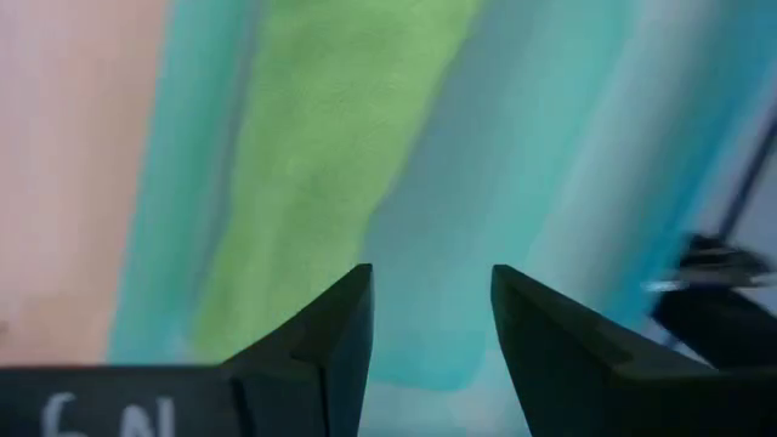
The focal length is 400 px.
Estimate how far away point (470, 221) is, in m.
0.199
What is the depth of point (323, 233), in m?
0.187
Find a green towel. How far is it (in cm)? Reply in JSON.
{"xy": [355, 56], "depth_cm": 16.3}
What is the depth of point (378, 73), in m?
0.167
